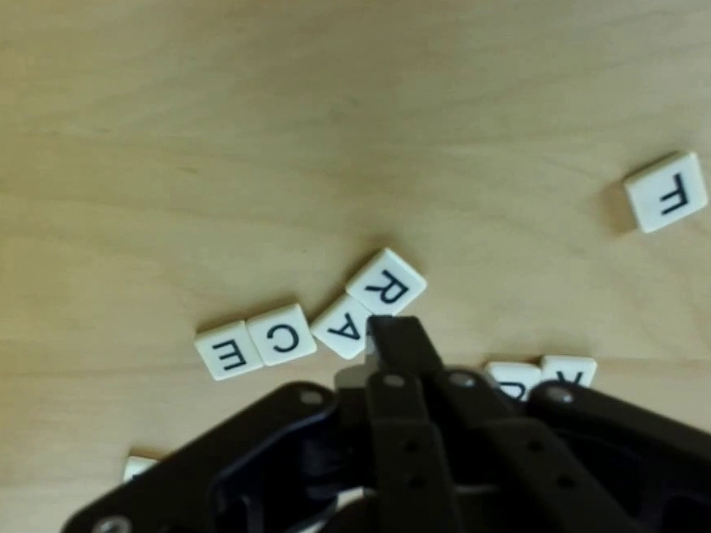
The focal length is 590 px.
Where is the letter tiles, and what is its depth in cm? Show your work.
Pixel: (281, 336)
Edges: (255, 345), (308, 326)
Apparent size = sqrt((308 - 255)**2 + (345 - 326)**2) = 56 px
Real size ~ 1.9 cm
Distance from the camera = focal length * real size / apparent size = 590 * 1.9 / 56 = 20.0 cm
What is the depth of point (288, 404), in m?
0.117
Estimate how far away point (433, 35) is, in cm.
15.3
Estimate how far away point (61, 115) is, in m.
0.161
